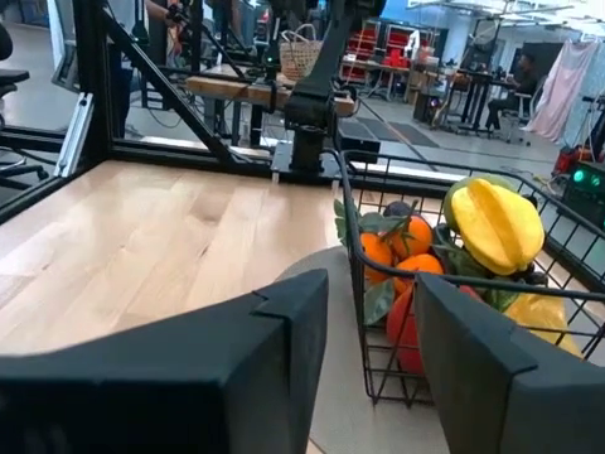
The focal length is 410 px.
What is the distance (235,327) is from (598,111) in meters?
4.14

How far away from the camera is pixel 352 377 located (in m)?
0.32

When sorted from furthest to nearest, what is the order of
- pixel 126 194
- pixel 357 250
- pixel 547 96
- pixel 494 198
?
pixel 547 96
pixel 126 194
pixel 494 198
pixel 357 250

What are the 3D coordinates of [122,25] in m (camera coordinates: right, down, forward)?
(-0.275, -0.309, 0.636)

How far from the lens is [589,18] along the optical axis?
3628mm

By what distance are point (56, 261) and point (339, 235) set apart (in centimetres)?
30.2

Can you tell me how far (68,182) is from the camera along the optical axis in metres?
0.59

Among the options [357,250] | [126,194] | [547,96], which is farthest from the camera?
[547,96]

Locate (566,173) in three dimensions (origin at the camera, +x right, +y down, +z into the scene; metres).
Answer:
(2.323, -0.471, 3.412)

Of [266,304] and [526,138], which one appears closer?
[266,304]

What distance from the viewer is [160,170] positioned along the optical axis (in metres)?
0.68

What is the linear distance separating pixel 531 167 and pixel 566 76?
1038 millimetres

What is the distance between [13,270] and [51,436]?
42.8cm

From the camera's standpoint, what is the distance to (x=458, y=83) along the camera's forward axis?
4297 mm

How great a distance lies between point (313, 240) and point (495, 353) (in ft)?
1.53

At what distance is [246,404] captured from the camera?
1.83 inches

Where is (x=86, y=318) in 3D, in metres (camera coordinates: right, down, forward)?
(-0.177, 0.075, 0.345)

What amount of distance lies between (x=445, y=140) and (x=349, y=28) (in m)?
3.58

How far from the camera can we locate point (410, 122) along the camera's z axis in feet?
13.94

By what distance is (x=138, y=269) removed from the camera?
42.2cm

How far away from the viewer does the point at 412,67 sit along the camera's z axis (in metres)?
4.35

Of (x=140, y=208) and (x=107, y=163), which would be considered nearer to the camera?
(x=140, y=208)
